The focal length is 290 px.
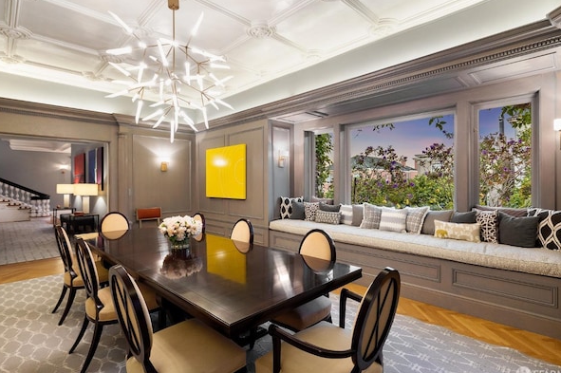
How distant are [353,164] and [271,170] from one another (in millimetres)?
1394

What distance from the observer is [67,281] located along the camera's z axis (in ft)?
9.31

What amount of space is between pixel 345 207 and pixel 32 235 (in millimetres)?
7792

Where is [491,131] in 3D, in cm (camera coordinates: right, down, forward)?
(261, -68, 368)

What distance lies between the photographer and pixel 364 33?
11.4 ft

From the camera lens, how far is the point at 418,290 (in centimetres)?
330

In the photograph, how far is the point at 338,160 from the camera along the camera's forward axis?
5.03 metres

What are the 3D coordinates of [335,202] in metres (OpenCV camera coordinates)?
(0.94, 0.27, 5.03)

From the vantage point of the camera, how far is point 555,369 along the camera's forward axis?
210 cm

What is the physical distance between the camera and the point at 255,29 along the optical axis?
331cm

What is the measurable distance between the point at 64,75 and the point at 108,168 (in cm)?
168

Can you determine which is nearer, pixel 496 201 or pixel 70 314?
pixel 70 314

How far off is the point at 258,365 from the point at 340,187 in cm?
379

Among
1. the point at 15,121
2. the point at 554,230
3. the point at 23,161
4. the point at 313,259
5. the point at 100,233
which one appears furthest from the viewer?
the point at 23,161

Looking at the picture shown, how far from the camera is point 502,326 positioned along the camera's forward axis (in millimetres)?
2712

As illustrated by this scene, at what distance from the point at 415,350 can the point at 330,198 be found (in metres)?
3.12

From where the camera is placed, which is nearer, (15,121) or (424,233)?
(424,233)

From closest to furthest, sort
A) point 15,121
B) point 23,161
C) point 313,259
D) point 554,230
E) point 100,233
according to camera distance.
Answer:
point 313,259 < point 554,230 < point 100,233 < point 15,121 < point 23,161

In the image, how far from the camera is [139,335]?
51.7 inches

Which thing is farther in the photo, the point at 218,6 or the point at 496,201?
the point at 496,201

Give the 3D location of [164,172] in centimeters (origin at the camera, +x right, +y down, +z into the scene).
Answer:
(-243, -30, 614)

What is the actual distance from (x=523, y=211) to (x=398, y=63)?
2125 millimetres

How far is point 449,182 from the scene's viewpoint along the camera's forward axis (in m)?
4.01
